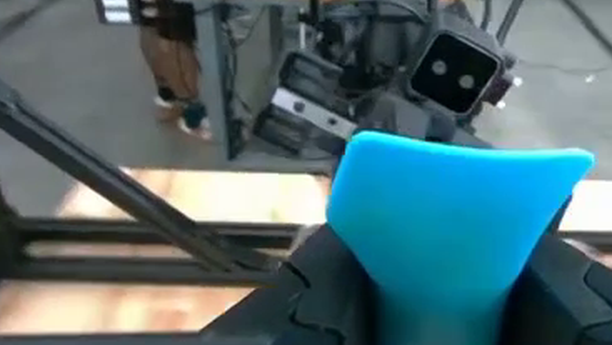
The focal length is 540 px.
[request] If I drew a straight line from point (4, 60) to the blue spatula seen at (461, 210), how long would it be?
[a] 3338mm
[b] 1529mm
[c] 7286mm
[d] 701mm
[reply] a
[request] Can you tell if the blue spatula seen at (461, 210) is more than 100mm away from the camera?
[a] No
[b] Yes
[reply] a
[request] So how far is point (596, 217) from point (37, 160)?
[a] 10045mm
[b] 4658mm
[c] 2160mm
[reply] c
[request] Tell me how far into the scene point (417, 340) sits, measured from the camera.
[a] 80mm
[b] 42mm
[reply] a
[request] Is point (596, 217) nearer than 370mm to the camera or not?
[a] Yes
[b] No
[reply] b
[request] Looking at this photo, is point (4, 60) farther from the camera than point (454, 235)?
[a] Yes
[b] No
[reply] a
